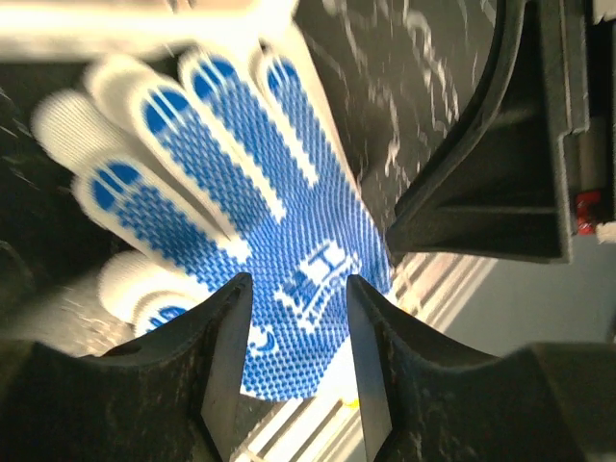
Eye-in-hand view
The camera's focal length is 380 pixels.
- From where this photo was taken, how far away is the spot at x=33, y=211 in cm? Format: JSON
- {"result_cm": 14.3}
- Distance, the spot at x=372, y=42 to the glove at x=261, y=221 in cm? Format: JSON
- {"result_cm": 12.7}
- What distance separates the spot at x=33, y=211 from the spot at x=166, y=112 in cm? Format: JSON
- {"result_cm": 6.4}
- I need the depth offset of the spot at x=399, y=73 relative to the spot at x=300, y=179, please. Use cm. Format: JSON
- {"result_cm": 4.3}
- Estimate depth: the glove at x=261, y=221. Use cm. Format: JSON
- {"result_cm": 19.0}
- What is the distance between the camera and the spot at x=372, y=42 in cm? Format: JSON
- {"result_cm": 22.1}
